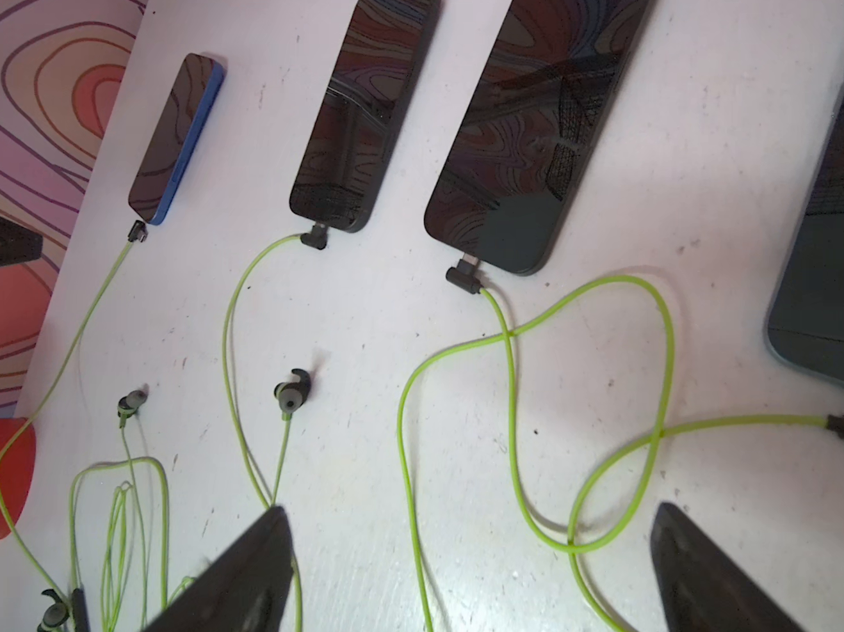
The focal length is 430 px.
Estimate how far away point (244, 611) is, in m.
0.067
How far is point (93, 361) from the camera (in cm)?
39.6
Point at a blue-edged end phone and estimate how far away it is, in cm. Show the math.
Pixel: (198, 80)
Edges: (141, 218), (208, 57)
Size in pixels = √((208 - 141)² + (218 - 57)²) = 174 px
Actual size ≈ 14.8 cm
Distance from the camera = focal length × actual size / size in pixels = 430 × 14.8 / 174 = 36.6 cm
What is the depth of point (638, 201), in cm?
18.0
